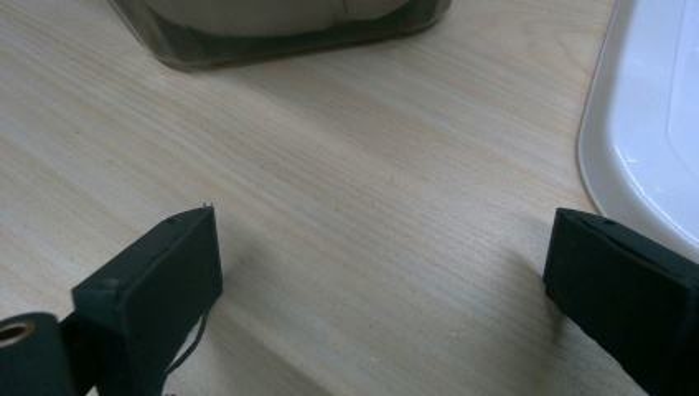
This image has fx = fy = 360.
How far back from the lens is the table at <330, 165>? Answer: ~11.5 centimetres
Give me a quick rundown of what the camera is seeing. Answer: A light wood-grain surface fills most of the view, with two dark gripper fingers coming in from the lower left and lower right. A smoky see-through container is cut off at the top edge, and a white object with a rounded corner sits at the right. Nothing is between the fingers.
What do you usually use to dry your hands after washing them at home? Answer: A hand towel
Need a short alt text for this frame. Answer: Open dark gripper fingers over a light wood-grain surface, with a container and a white item at the edges.
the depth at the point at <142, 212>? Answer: ~10.8 centimetres
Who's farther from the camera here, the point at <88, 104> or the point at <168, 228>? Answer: the point at <88, 104>
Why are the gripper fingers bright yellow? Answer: They aren't, they're dark, nearly black.
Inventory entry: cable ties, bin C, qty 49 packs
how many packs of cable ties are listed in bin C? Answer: 49 packs
